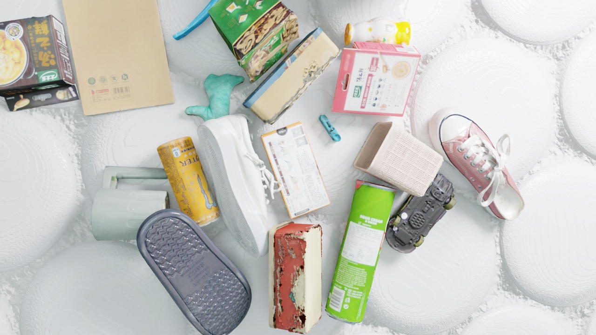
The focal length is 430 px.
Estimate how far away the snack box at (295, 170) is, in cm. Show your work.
Edge pixels: (280, 128), (311, 212)
Actual size across the line of sight ≈ 15.4 cm
Size in pixels = sqrt((311 - 280)^2 + (212 - 128)^2) = 90 px
Depth = focal length * actual size / size in pixels = 430 * 15.4 / 90 = 73.6 cm
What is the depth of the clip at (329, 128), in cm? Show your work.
Edge pixels: (320, 115), (339, 141)
Actual size across the line of sight ≈ 5.6 cm
Size in pixels = sqrt((339 - 320)^2 + (141 - 115)^2) = 32 px
Depth = focal length * actual size / size in pixels = 430 * 5.6 / 32 = 75.2 cm
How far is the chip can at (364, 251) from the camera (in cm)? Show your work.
Edge pixels: (377, 184), (343, 321)
Actual size across the line of sight ≈ 24.3 cm
Size in pixels = sqrt((377 - 343)^2 + (321 - 184)^2) = 141 px
Depth = focal length * actual size / size in pixels = 430 * 24.3 / 141 = 74.1 cm
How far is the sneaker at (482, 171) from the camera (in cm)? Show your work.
Edge pixels: (438, 111), (518, 215)
Actual size across the line of sight ≈ 22.8 cm
Size in pixels = sqrt((518 - 438)^2 + (215 - 111)^2) = 131 px
Depth = focal length * actual size / size in pixels = 430 * 22.8 / 131 = 74.8 cm
